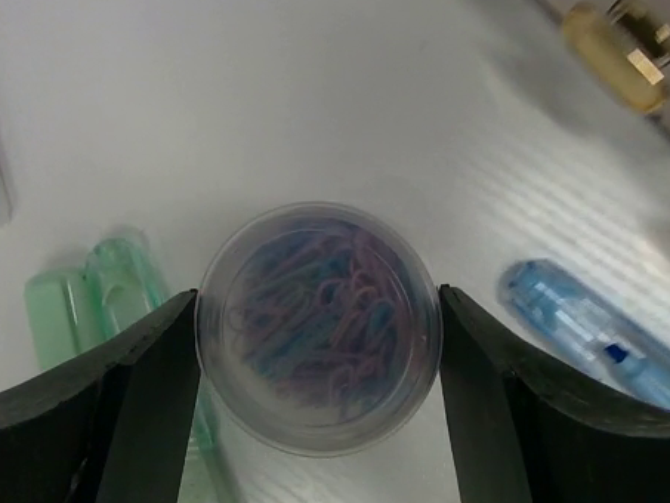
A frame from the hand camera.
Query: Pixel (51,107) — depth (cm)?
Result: Pixel (51,107) lies at roughly 22.1 centimeters from the camera.
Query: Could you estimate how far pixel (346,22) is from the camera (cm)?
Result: The z-distance from the camera to pixel (346,22) is 21.1 centimeters.
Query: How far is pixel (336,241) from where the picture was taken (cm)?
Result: The distance from the camera to pixel (336,241) is 14.4 centimeters.
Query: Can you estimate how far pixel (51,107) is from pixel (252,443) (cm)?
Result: distance from pixel (252,443) to pixel (51,107) is roughly 14.7 centimeters
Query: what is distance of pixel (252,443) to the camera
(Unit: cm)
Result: The camera sees pixel (252,443) at a depth of 21.4 centimeters.
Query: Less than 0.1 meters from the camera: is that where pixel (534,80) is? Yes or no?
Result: no
